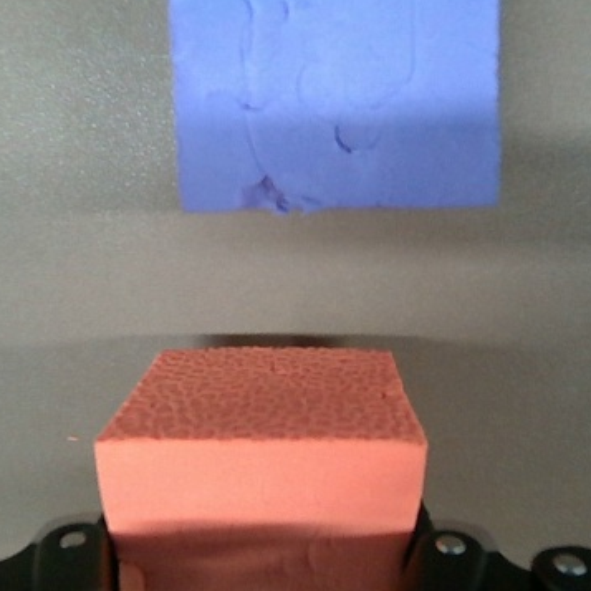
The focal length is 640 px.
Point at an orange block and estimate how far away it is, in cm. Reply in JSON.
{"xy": [260, 470], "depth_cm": 12.4}
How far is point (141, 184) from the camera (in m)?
0.181
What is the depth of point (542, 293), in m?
0.185
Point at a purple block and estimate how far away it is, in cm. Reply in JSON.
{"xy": [336, 4], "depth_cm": 11.5}
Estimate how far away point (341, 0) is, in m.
0.115
